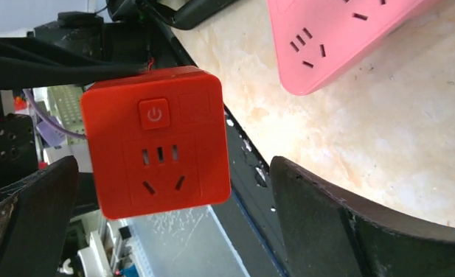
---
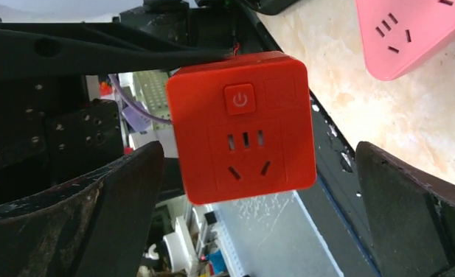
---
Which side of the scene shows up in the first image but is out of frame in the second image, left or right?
right

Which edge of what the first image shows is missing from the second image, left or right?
right

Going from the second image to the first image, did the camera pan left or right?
right

